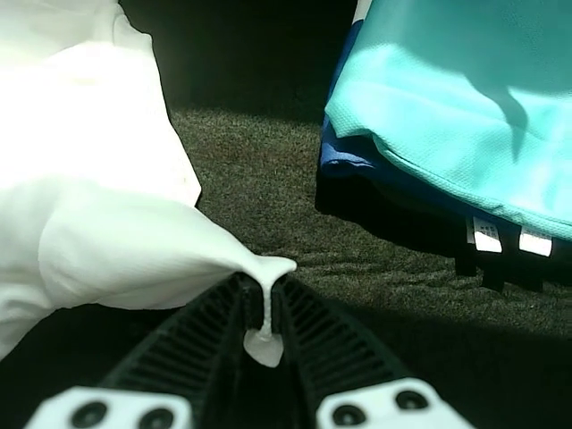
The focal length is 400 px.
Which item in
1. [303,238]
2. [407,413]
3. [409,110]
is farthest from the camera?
[303,238]

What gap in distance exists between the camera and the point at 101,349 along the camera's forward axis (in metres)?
0.219

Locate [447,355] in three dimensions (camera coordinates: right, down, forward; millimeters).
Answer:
(87, 81, 234)

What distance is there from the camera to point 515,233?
213mm

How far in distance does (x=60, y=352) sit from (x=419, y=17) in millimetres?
258

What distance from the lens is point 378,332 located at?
0.762ft

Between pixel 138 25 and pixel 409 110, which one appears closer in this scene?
pixel 409 110

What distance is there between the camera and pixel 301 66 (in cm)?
25.8

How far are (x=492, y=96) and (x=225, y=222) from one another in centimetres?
15.8

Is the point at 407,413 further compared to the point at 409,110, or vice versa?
the point at 409,110

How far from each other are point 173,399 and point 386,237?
0.186 metres

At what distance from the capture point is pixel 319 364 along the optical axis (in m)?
0.089

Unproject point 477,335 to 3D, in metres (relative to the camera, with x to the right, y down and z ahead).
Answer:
(0.106, 0.071, 0.237)

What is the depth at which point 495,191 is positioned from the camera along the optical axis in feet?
0.645

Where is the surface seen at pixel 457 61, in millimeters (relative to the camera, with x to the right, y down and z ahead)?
(82, -78, 206)

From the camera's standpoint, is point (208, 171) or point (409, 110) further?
point (208, 171)

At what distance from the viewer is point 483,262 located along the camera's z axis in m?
0.245

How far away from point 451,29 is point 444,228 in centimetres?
11.2

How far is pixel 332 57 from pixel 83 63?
14.6 centimetres

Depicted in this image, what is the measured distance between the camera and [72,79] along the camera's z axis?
0.696 ft

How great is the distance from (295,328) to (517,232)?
16.0 cm

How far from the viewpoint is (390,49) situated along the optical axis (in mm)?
200

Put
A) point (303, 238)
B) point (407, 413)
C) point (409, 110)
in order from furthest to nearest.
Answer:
point (303, 238) > point (409, 110) > point (407, 413)
